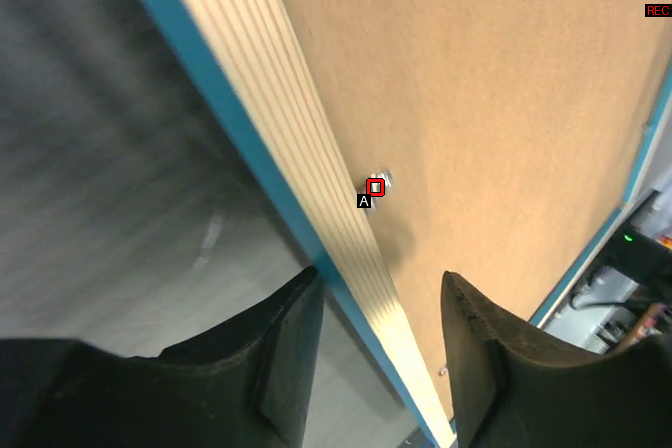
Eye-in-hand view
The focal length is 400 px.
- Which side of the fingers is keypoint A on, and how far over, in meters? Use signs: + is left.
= 0.002
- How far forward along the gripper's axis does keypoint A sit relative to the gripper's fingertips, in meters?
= 0.029
